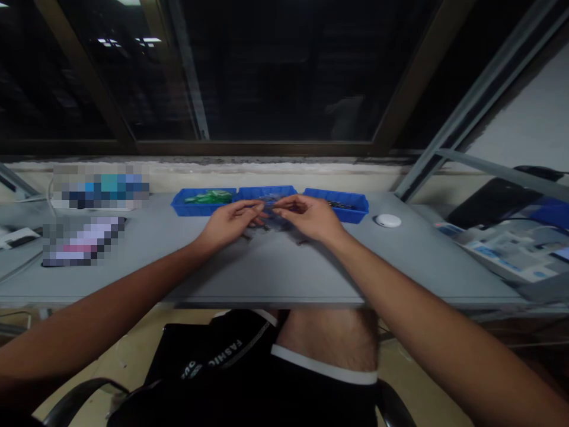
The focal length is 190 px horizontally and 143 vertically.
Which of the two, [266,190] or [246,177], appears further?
[246,177]

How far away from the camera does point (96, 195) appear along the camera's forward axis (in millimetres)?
415

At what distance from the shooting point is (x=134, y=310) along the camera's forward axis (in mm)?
219

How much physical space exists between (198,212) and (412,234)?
0.49 metres

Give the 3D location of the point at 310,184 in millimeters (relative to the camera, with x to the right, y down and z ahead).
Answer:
(79, -120, 606)

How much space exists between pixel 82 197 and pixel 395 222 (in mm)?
745

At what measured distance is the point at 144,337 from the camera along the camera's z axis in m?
0.83

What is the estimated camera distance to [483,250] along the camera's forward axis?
0.48 metres

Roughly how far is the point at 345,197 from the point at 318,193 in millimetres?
69

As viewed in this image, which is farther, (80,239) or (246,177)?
(246,177)

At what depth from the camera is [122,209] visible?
17.43 inches

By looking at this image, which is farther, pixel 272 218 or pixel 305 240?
pixel 272 218

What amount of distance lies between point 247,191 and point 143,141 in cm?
34.9

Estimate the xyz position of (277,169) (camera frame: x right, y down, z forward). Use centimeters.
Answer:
(-2.2, -17.3, 56.3)

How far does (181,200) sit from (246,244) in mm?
222

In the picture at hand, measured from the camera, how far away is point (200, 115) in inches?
18.73

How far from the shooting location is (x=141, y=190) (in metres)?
0.48

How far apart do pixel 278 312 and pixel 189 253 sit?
32.4cm

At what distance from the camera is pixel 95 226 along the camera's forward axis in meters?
0.36

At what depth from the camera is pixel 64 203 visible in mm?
369

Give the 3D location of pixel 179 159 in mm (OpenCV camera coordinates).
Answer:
(-310, -209, 514)
